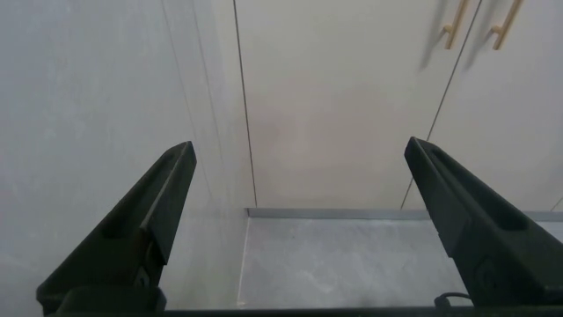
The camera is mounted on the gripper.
Relative to the camera, the spot at pixel (181, 125) sits at a depth of 334 mm.
Of the spot at pixel (359, 210) and the spot at pixel (353, 111), the one with the larger depth is the spot at pixel (359, 210).
Given the spot at pixel (404, 206) and the spot at pixel (223, 136), the farther one from the lens is the spot at pixel (404, 206).
The spot at pixel (222, 110) sits 513 mm from the camera.
